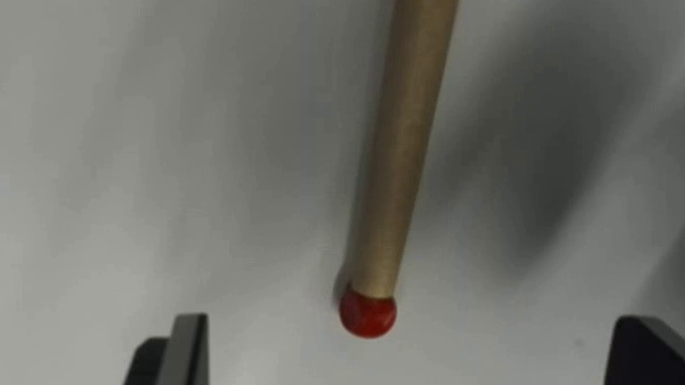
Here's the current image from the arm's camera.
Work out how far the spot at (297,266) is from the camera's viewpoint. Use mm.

Approx. 195 millimeters

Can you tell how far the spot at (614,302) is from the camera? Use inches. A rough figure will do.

Approx. 8 inches

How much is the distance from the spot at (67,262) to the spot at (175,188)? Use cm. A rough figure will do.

Approx. 4 centimeters

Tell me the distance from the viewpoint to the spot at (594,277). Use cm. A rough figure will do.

Approx. 20 centimeters

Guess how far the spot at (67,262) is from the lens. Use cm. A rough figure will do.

Approx. 19 centimeters

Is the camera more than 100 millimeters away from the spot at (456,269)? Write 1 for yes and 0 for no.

1

